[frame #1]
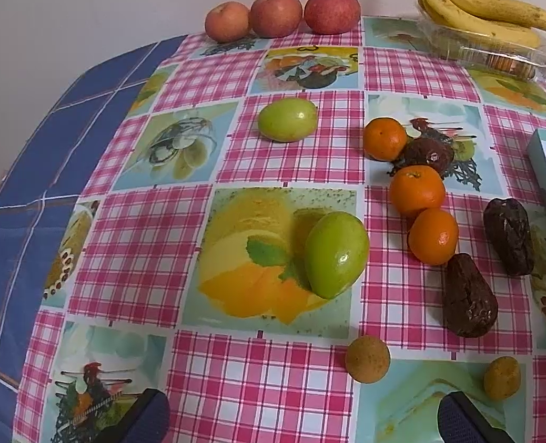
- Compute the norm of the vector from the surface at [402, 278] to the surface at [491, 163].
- The distance is about 146 millimeters.
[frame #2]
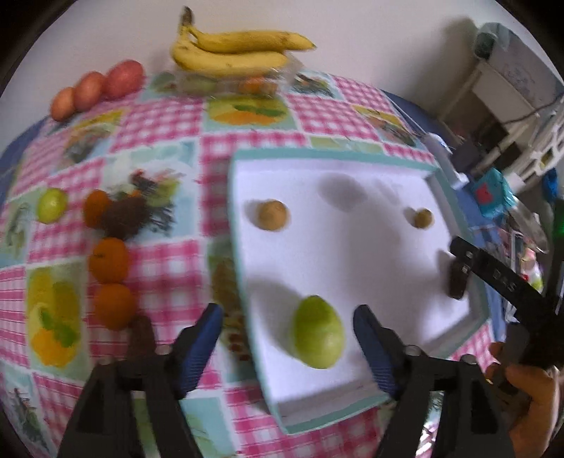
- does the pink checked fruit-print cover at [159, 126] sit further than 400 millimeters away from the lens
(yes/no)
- No
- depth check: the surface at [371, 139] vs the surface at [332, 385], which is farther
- That's the surface at [371, 139].
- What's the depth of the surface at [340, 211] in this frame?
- It's 207 millimeters away.
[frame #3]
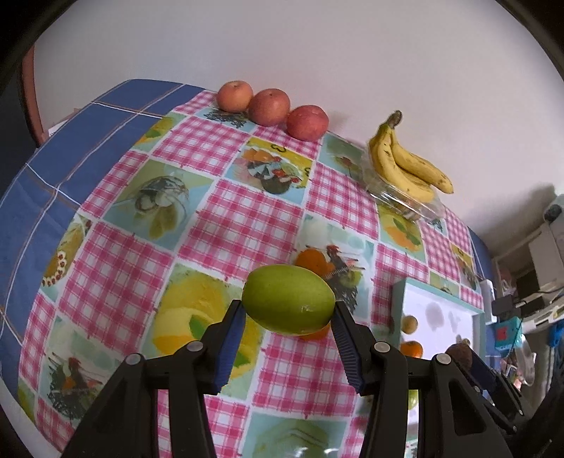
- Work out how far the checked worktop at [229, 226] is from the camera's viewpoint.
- I'd estimate 248 millimeters.
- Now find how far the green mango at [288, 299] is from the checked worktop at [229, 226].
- Best guess: 173 millimeters.
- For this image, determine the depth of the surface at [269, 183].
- I'd estimate 291 millimeters.
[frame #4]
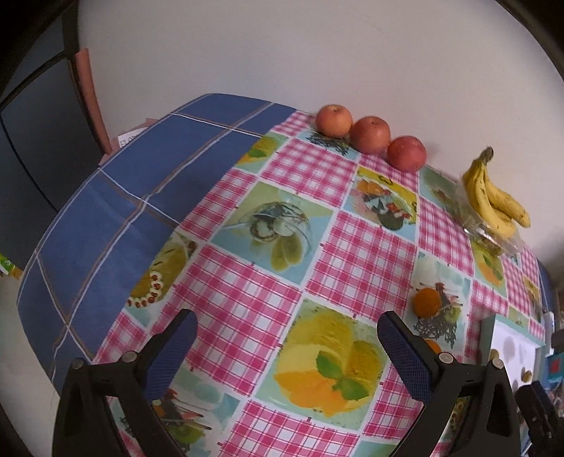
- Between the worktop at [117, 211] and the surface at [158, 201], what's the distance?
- About 76 millimeters apart.
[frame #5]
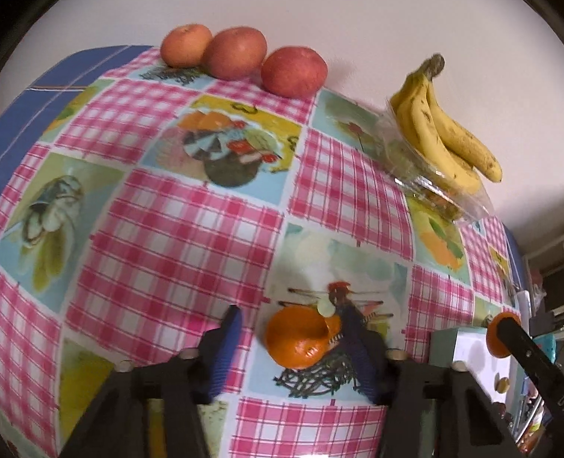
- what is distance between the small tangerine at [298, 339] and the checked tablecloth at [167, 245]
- About 95 millimeters, straight-line.
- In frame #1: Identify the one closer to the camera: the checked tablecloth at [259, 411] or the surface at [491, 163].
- That's the checked tablecloth at [259, 411].
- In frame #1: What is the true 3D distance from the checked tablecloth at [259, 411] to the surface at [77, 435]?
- I'd say 150 millimeters.
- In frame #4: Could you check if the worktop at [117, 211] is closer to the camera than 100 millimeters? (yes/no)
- No
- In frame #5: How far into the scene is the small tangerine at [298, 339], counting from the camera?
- About 102 millimeters.
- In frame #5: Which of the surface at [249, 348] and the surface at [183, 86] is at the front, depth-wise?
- the surface at [249, 348]
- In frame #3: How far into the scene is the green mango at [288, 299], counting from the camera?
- I'd estimate 98 millimeters.
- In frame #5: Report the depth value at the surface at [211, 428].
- Looks like 88 millimeters.
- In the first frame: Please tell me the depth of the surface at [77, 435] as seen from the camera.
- It's roughly 171 millimeters from the lens.
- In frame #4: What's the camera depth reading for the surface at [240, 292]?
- It's 214 millimeters away.
